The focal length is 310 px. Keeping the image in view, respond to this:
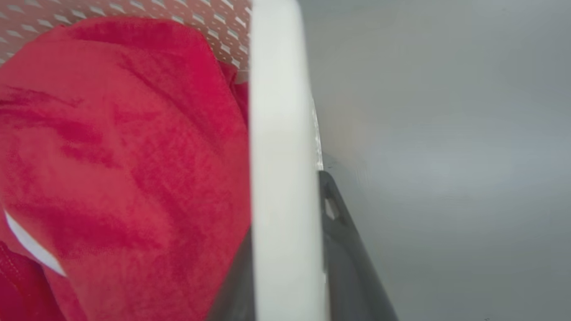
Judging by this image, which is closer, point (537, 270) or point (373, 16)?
point (537, 270)

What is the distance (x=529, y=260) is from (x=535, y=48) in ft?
0.786

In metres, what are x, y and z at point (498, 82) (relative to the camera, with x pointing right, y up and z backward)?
(0.248, 0.092, -0.334)

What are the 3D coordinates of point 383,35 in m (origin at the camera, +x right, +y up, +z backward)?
(0.128, 0.164, -0.396)

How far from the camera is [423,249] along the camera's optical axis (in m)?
0.329

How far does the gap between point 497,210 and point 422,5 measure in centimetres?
27.0

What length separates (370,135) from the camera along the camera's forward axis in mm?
381

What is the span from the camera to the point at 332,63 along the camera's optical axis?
0.408 metres

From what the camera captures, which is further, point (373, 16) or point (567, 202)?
point (373, 16)

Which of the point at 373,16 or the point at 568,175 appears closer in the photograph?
the point at 568,175

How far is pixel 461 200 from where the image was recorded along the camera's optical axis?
1.076 feet

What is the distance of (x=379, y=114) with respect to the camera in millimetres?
382

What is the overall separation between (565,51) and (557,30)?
0.027 meters

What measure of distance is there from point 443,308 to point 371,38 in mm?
340

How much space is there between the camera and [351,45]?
0.407 meters

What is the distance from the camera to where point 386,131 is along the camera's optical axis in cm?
37.5

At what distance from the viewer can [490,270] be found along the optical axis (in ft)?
0.988

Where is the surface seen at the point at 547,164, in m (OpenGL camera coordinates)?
(0.284, -0.004, -0.301)

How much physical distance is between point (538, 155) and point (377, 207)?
7.26 inches

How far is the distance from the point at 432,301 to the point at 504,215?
12.4cm

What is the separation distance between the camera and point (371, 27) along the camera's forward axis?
0.403 metres
